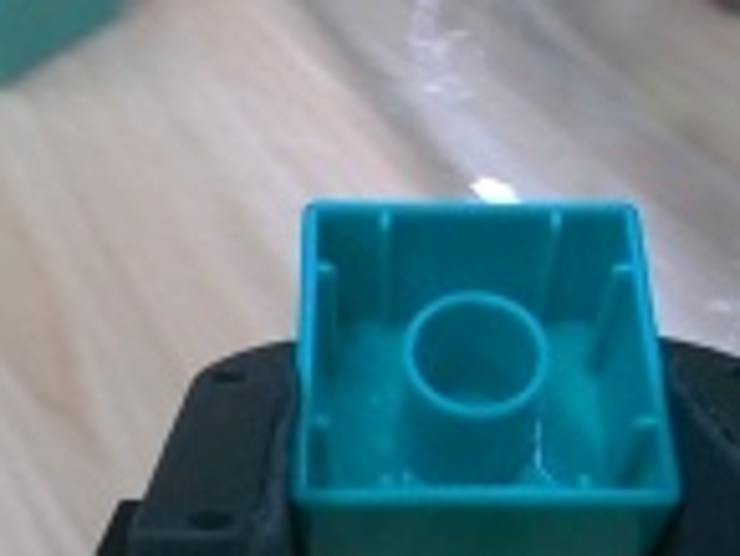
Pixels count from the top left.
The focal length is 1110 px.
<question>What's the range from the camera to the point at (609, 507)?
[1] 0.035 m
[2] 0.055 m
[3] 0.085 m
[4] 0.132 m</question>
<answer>[3] 0.085 m</answer>
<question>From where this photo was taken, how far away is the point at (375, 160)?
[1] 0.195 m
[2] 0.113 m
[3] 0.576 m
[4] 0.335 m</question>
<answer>[1] 0.195 m</answer>
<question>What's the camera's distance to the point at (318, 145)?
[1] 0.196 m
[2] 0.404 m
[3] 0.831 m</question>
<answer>[1] 0.196 m</answer>
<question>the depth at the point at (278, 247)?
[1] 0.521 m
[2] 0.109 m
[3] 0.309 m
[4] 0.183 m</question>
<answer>[4] 0.183 m</answer>
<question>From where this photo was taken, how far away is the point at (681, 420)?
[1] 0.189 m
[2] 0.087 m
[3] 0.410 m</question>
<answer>[2] 0.087 m</answer>
